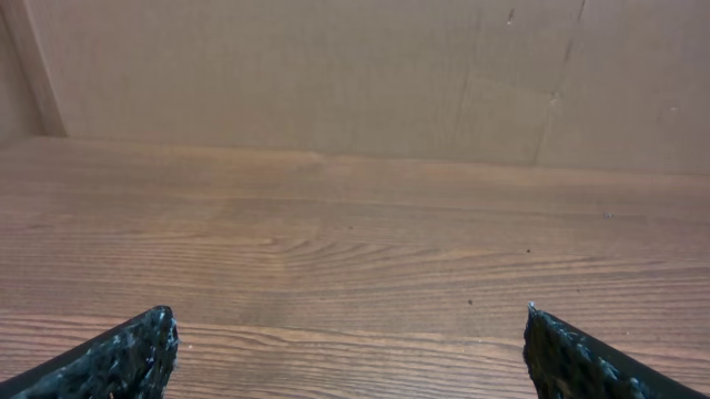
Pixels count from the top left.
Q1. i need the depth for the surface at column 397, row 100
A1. About 58.2 centimeters.

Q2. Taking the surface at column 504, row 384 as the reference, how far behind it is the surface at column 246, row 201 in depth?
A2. About 20.7 centimeters.

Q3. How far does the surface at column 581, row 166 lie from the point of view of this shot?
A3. About 62.7 centimeters.

